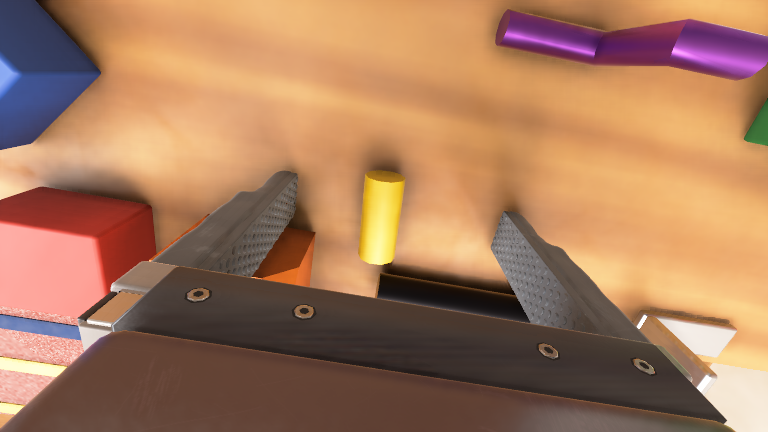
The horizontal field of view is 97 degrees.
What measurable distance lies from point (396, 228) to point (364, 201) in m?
0.02

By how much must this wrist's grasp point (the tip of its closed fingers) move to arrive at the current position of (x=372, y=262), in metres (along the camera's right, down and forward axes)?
(-0.014, 0.026, -0.009)

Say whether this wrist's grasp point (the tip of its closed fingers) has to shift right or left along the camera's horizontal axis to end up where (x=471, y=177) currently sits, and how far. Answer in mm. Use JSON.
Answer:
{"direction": "right", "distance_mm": 38}

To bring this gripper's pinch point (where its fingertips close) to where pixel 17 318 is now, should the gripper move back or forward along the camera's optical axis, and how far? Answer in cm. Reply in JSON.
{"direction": "forward", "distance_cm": 100.0}

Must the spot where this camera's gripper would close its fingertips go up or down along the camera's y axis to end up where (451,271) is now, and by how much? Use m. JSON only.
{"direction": "down", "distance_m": 0.035}

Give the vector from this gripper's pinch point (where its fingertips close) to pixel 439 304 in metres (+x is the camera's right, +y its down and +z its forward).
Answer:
(0.023, 0.051, 0.001)

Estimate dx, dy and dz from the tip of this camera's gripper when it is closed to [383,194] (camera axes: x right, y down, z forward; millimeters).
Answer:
(-8, -8, -24)

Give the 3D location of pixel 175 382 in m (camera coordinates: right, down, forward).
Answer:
(-0.030, 0.024, 0.048)

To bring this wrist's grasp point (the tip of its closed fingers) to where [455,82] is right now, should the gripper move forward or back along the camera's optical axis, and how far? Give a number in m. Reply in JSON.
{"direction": "back", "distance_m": 0.027}

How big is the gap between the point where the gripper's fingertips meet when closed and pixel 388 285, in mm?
41

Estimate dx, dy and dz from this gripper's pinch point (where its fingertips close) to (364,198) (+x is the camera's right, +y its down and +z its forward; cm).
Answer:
(-1.7, -0.7, -1.6)

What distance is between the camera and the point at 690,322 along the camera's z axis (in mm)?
203

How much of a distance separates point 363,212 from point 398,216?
0.02m

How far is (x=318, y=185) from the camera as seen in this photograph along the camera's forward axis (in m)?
0.18

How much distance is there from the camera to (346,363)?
0.191 feet

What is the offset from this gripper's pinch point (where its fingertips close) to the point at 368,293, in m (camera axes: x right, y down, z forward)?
(-0.017, 0.049, 0.022)

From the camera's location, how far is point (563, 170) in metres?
0.17

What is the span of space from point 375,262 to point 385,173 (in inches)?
1.82

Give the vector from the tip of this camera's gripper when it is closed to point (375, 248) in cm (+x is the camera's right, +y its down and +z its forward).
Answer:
(-1.2, 1.9, -1.2)

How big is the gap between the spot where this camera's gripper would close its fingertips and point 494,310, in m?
0.08
